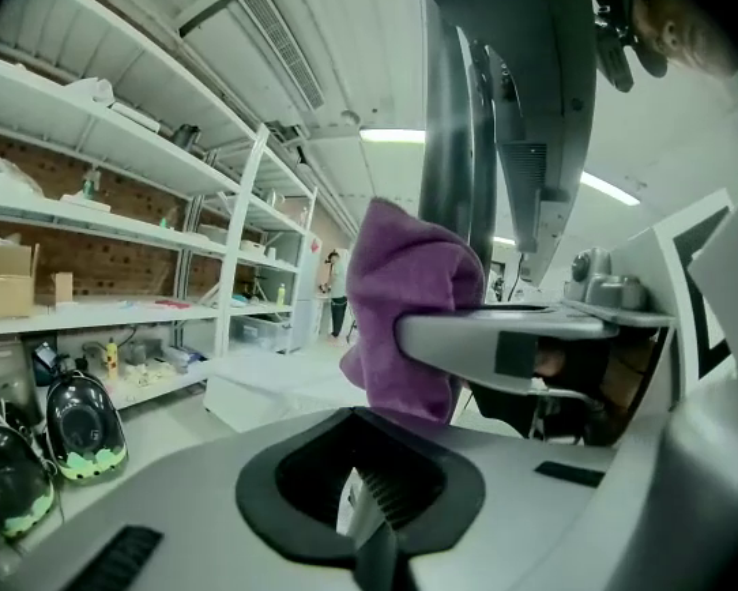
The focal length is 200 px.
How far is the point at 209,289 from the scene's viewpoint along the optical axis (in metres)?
1.697

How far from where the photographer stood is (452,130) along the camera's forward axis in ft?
0.544

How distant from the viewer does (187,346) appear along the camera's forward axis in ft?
4.468

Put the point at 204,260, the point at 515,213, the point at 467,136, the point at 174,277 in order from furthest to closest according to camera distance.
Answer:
the point at 204,260, the point at 174,277, the point at 515,213, the point at 467,136

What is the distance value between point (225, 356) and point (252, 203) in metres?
1.163

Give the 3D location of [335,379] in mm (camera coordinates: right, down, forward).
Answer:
(-172, 443, 1019)

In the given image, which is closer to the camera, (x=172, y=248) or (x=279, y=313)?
(x=172, y=248)

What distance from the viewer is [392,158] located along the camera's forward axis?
2.858 metres

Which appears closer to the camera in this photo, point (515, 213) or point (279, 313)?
point (515, 213)

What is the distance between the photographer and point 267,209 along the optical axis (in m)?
1.516

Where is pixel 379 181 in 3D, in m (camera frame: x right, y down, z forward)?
(0.213, -2.104, 3.578)

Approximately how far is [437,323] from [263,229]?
8.850 ft

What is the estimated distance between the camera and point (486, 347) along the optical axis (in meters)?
0.079

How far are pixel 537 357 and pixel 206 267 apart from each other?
2271mm

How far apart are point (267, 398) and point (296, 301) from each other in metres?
1.594

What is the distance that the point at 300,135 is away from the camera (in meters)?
2.041

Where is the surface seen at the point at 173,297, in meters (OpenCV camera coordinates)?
(-1.599, -0.010, 1.268)

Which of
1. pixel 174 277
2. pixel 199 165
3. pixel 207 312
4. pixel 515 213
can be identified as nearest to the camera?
pixel 515 213

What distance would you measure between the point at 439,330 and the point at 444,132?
193mm

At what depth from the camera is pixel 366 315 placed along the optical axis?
0.119 meters

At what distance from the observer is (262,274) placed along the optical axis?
2.283 meters

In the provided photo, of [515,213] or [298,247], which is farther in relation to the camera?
[298,247]

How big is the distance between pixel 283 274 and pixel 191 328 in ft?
3.781
